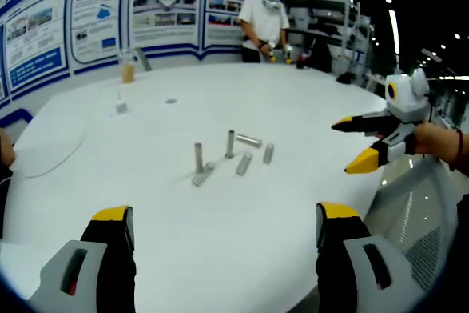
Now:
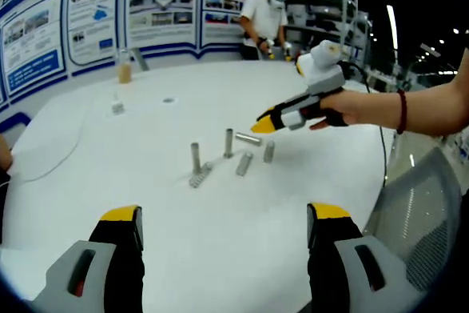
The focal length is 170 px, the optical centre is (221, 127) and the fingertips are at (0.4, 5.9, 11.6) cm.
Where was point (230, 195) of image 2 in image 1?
[231, 194]
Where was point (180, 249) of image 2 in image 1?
[181, 244]
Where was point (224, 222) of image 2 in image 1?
[225, 219]
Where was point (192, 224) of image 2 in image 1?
[193, 221]
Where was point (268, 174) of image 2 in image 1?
[268, 174]
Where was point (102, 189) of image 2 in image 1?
[105, 186]
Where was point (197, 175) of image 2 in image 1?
[199, 174]
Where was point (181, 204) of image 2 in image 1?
[184, 202]
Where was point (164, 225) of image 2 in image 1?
[166, 221]
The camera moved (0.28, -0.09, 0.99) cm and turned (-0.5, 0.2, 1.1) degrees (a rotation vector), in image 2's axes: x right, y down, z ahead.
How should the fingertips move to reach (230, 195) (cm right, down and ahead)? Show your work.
Match in image 1: (231, 194)
Lens distortion: small
Corrected for the turn = (231, 194) rotated by (0.5, -0.2, -1.1) degrees = (232, 192)
Parallax in y = 192 - 195 = -3 px, too small to triangulate
Depth: about 24.3 cm
Right of the camera: about 1.3 cm
Down from the camera: about 10.3 cm
Offset = (right, down, depth) - fingertips = (1.3, 10.3, 24.3) - (0.4, 5.9, 11.6) = (0.9, 4.4, 12.7) cm
Between the fingers? no
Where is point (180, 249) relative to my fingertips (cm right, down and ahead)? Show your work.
Match in image 1: (181, 244)
Lens distortion: too large to triangulate
Depth: about 16.4 cm
Right of the camera: about -5.1 cm
Down from the camera: about 14.9 cm
Offset = (right, down, depth) - fingertips = (-5.1, 14.9, 16.4) - (0.4, 5.9, 11.6) = (-5.5, 9.0, 4.8) cm
Between the fingers? no
